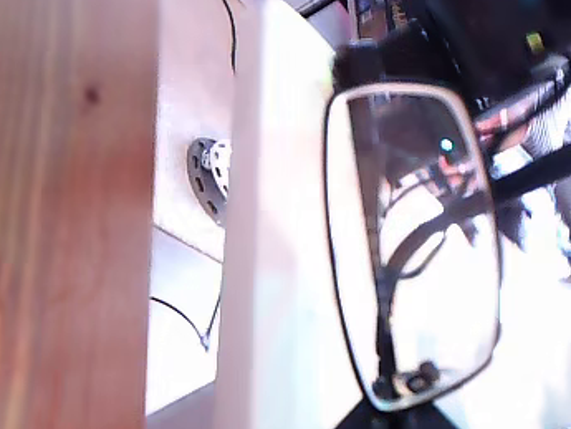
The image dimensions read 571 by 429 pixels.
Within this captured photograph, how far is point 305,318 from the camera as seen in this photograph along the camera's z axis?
34.6 centimetres

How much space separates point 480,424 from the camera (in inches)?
17.84

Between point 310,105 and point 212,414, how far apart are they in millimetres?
208

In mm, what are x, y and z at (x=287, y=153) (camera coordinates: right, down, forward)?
(1, -32, 389)

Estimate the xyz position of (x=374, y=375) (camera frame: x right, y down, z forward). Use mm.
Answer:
(13, 24, 110)

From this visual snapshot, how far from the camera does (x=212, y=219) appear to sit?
1715 millimetres

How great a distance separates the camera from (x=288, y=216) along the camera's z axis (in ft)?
1.212

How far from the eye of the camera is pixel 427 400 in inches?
4.38

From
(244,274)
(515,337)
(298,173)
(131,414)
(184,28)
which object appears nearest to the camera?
(131,414)

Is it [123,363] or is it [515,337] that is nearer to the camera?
[123,363]

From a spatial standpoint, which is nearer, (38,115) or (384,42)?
(38,115)

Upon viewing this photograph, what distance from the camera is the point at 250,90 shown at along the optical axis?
39.5 cm

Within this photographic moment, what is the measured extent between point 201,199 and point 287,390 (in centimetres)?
141.9

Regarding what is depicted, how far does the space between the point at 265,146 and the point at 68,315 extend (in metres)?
0.154

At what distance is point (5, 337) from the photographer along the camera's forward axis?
0.742 feet

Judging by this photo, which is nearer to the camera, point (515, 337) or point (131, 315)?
point (131, 315)

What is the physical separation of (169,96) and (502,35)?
146.8cm

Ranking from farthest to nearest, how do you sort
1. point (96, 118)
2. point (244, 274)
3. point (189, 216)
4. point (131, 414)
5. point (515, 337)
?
point (189, 216) → point (515, 337) → point (244, 274) → point (96, 118) → point (131, 414)

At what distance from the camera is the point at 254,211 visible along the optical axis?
35.0 cm

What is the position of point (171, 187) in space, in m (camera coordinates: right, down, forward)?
(-0.243, -0.056, 1.654)

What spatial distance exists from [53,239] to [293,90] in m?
0.198

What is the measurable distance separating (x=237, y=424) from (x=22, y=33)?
0.162 m

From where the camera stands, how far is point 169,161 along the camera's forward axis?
1687 mm
